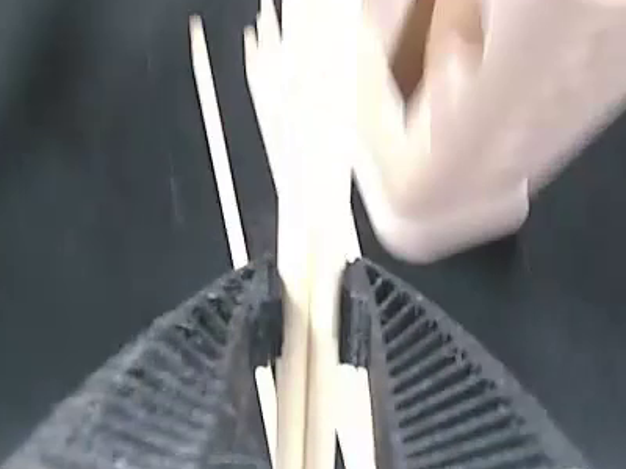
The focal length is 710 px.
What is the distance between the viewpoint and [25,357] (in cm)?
25.6

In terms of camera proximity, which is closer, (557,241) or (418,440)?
(418,440)

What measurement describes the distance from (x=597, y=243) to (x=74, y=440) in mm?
251

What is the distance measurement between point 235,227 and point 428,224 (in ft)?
0.246

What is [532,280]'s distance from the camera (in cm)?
28.4

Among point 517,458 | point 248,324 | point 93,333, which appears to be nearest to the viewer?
point 517,458

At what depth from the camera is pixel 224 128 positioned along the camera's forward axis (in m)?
0.291

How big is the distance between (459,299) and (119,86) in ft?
0.531

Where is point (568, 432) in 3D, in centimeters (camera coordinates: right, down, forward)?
(9.5, 7.3, 26.7)

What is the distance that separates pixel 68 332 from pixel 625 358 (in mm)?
209

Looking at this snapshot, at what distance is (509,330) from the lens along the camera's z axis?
0.906 feet

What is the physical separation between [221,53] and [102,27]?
0.165 feet

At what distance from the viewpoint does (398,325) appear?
11.0 centimetres

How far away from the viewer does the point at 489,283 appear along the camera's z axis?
0.282 metres

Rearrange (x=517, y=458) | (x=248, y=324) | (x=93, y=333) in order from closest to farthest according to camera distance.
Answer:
(x=517, y=458) < (x=248, y=324) < (x=93, y=333)

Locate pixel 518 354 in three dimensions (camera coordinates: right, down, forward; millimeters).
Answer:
(79, 46, 274)

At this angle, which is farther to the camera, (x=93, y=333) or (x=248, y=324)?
(x=93, y=333)

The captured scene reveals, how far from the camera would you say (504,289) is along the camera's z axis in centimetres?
28.1

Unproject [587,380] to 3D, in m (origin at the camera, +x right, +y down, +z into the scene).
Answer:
(0.105, 0.056, 0.273)

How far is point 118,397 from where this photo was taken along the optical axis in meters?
0.095

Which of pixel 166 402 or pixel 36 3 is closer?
pixel 166 402

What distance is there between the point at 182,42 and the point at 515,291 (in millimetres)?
172

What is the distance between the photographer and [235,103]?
11.61 inches
